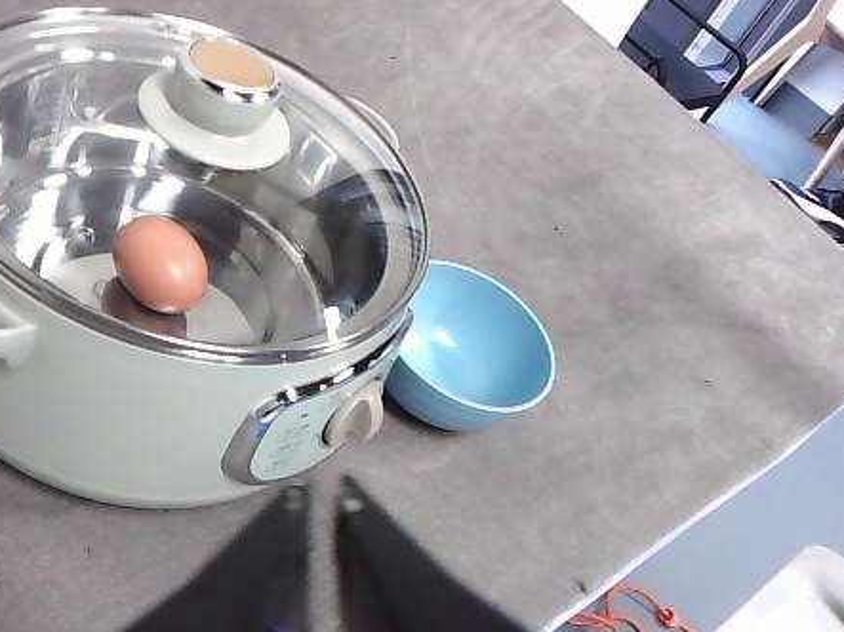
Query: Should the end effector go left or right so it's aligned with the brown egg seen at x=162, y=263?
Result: left
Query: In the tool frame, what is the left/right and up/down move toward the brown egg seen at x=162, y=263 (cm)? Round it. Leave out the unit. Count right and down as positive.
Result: [-8, 5]
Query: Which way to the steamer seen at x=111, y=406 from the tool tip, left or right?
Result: left
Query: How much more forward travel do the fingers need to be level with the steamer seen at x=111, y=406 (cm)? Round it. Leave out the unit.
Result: 20
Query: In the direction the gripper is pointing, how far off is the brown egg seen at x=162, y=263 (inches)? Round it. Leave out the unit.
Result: 12
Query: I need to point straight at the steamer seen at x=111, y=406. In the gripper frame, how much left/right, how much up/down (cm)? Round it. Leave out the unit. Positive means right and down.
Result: [-8, 8]
